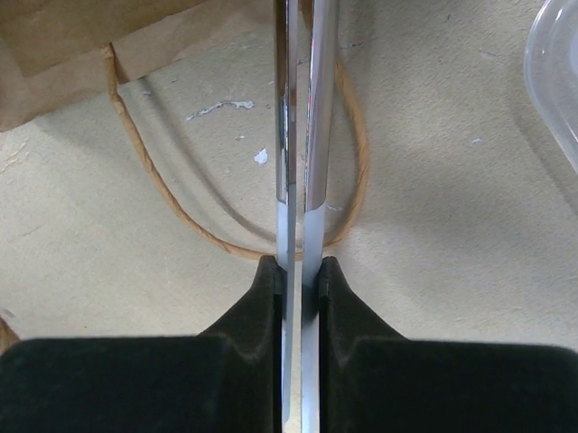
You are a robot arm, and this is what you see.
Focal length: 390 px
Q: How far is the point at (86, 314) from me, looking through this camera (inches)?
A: roughly 9.4in
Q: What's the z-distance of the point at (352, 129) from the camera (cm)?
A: roughly 14.5cm
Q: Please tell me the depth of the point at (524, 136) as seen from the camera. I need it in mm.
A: roughly 130mm
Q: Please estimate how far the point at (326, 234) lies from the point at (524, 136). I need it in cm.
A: roughly 8.3cm
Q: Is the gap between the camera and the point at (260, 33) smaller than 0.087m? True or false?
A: false
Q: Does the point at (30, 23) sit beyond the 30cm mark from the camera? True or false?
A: false
